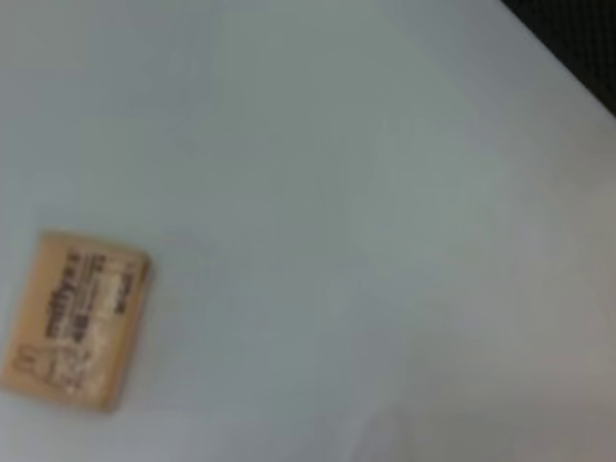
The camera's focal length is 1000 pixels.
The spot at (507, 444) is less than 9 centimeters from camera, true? no
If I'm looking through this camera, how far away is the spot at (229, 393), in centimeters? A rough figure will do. approx. 20 centimeters
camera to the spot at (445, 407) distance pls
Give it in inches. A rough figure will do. approx. 8 inches
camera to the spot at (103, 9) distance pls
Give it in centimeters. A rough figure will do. approx. 21 centimeters
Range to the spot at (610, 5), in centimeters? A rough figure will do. approx. 19 centimeters
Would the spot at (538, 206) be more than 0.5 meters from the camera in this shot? no
